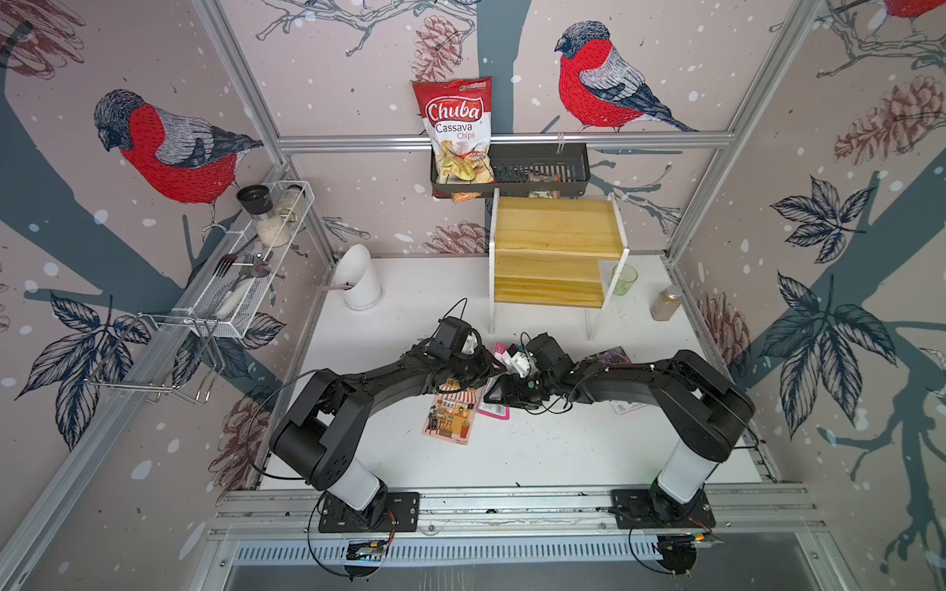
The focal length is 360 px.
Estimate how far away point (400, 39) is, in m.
0.799
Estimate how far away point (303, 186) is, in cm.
90.7
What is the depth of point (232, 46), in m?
0.767
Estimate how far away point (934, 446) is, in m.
0.551
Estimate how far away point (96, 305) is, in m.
0.540
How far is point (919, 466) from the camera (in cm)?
57.4
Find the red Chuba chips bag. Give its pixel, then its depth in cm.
(456, 113), 83.0 cm
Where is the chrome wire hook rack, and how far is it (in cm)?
(158, 356), 58.2 cm
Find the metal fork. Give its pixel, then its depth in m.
(226, 263), 0.717 m
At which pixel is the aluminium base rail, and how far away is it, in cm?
(473, 525), 73.6 cm
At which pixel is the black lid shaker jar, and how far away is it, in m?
(271, 226), 0.793 m
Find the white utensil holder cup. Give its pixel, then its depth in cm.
(354, 266), 106.0 cm
